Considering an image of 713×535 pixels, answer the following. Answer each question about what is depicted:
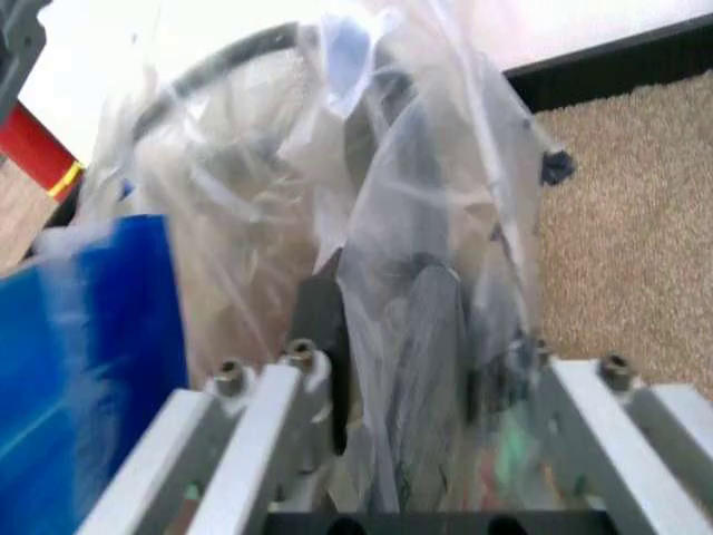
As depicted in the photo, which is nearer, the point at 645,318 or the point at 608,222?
the point at 645,318

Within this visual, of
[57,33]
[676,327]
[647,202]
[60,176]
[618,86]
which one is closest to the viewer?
[676,327]

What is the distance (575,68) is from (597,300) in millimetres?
205

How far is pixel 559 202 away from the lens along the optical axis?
0.384 metres

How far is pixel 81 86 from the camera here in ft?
2.096

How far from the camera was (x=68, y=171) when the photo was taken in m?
0.815

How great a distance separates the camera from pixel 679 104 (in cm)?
37.0

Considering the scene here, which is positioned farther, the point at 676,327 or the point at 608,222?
the point at 608,222

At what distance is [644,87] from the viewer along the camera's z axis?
1.284 feet

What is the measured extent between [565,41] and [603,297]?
214 mm

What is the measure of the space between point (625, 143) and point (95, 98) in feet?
2.667

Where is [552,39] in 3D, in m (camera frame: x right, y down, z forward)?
(0.219, -0.189, 0.391)

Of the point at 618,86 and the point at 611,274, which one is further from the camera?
the point at 618,86

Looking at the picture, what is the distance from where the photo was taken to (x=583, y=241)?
356 millimetres

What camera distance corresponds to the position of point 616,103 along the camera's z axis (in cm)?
40.1

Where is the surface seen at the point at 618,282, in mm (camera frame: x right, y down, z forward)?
(244, 9, 327)

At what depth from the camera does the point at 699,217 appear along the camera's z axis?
0.320 meters

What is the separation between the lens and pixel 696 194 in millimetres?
329

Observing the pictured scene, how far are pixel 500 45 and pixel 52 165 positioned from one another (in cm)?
92.6

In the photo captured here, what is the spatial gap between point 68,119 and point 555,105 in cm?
85.8

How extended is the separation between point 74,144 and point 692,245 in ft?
3.322

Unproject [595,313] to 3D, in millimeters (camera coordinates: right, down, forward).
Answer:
(221, 30, 324)

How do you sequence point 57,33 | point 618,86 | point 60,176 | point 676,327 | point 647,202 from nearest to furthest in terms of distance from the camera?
1. point 676,327
2. point 647,202
3. point 618,86
4. point 57,33
5. point 60,176
